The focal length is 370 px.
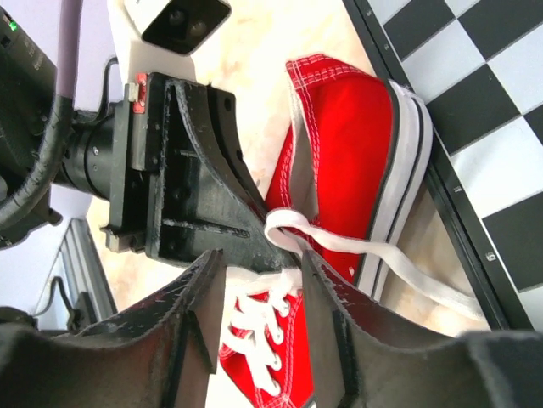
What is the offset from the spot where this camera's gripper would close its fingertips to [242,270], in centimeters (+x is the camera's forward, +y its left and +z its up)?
(4.9, 1.2, -1.4)

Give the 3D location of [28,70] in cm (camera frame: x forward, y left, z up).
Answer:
(19.5, 13.1, 7.2)

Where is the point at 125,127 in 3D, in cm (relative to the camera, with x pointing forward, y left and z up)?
(18.9, 7.5, 3.9)

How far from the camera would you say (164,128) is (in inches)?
7.59

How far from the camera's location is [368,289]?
0.197 meters

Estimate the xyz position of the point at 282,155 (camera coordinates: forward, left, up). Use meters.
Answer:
(0.205, -0.006, 0.027)

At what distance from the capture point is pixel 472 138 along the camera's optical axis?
0.180 meters

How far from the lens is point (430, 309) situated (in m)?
0.197

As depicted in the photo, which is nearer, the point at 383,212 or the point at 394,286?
the point at 383,212

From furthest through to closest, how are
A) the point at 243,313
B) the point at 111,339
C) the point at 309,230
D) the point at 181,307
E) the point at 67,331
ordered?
the point at 67,331 → the point at 243,313 → the point at 309,230 → the point at 181,307 → the point at 111,339

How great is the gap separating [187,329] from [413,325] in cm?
4.9

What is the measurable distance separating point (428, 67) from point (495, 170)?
2.89 inches

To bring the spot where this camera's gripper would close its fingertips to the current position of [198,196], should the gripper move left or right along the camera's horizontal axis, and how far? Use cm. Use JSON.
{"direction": "left", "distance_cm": 3.6}

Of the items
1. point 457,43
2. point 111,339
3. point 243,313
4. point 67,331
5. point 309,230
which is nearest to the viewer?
point 111,339

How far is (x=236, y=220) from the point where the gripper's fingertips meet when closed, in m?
0.050

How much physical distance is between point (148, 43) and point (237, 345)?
0.181m

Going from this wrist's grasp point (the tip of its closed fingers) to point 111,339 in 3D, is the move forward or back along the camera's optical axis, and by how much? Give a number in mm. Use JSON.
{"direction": "back", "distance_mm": 87}

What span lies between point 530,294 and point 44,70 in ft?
0.872

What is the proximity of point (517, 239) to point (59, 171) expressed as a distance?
25.5 cm

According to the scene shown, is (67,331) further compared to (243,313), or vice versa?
(67,331)

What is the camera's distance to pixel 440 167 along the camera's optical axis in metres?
0.189

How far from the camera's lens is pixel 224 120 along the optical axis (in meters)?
0.212

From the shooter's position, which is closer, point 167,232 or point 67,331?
point 167,232

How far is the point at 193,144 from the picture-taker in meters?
0.187

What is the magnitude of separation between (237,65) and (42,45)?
37.8 cm

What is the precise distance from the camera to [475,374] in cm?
3.2

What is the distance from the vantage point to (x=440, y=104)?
19.6 centimetres
